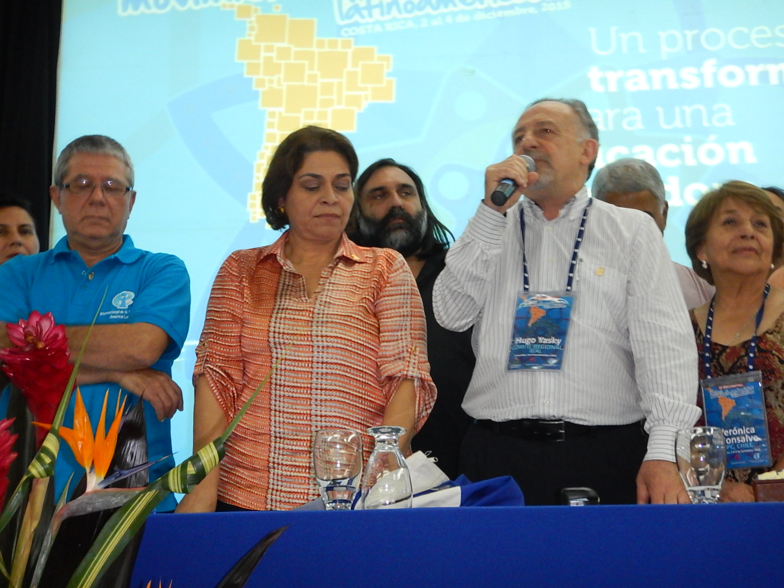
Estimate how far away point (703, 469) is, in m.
1.89
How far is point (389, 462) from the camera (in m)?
1.91
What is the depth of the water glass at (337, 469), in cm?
196.0
